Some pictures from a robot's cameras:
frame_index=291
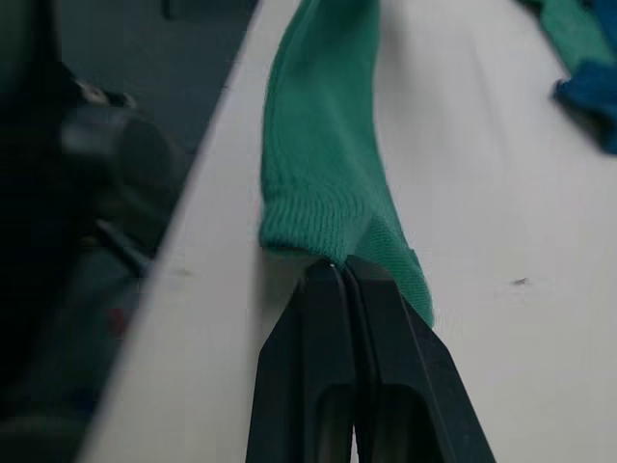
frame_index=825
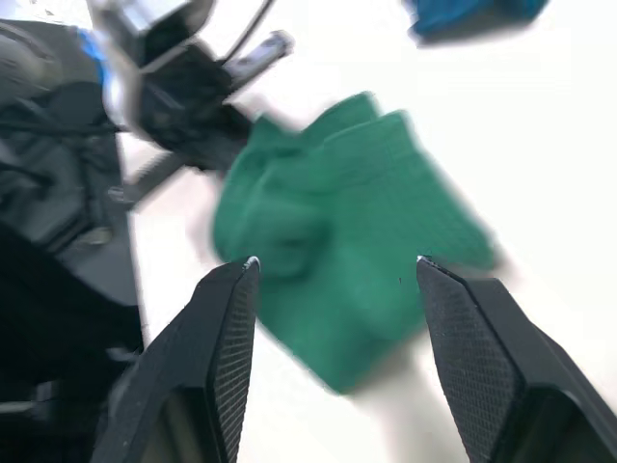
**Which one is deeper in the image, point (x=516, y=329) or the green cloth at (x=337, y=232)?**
The green cloth at (x=337, y=232).

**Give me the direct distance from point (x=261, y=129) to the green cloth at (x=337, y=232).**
60 mm.

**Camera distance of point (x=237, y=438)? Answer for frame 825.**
72 mm.

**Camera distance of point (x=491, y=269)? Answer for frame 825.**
152 mm.

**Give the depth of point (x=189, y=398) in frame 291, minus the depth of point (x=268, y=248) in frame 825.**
-32 mm.

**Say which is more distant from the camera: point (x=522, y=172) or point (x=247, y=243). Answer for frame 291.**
Point (x=522, y=172).

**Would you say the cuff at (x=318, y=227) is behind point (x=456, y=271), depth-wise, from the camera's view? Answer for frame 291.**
No.

